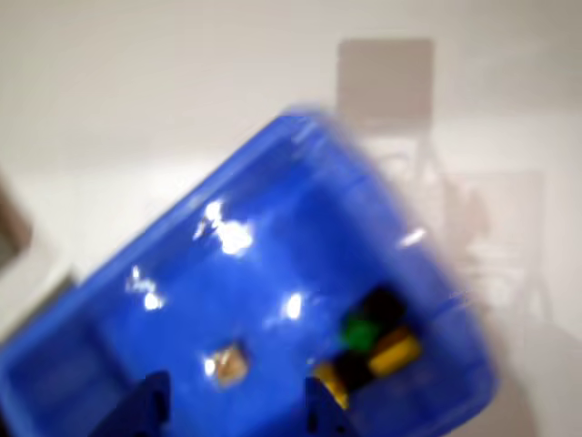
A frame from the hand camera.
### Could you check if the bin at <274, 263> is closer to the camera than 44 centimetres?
Yes

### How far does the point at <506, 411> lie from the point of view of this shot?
Approximately 20.8 centimetres

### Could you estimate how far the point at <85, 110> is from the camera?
Approximately 22.9 centimetres

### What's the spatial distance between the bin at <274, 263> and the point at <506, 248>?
Approximately 14.6 centimetres

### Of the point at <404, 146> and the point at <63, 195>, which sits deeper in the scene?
The point at <63, 195>

